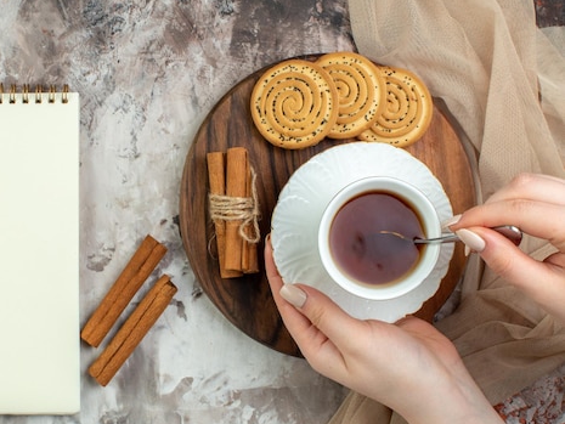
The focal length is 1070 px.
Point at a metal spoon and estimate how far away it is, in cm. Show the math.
Location: (453, 237)
Edge pixels: (382, 233), (521, 233)
Size in the image = 521 − 382 = 139 px
Real size ≈ 8.4 cm
Distance from the camera = focal length × real size ÷ size in the image = 1070 × 8.4 ÷ 139 = 64.7 cm
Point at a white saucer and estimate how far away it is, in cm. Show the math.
Location: (311, 208)
Edge pixels: (333, 147), (369, 317)
Size in the image = √((369 − 333)² + (317 − 147)²) = 174 px
Real size ≈ 11.4 cm
Distance from the camera = focal length × real size ÷ size in the image = 1070 × 11.4 ÷ 174 = 70.1 cm
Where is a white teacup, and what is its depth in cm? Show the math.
Location: (378, 231)
Edge pixels: (357, 295), (401, 180)
Size in the image = √((401 − 357)² + (295 − 180)²) = 123 px
Real size ≈ 7.7 cm
Distance from the camera = focal length × real size ÷ size in the image = 1070 × 7.7 ÷ 123 = 67.0 cm
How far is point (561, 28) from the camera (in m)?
0.79
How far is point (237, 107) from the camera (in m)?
0.78
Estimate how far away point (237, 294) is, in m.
0.78
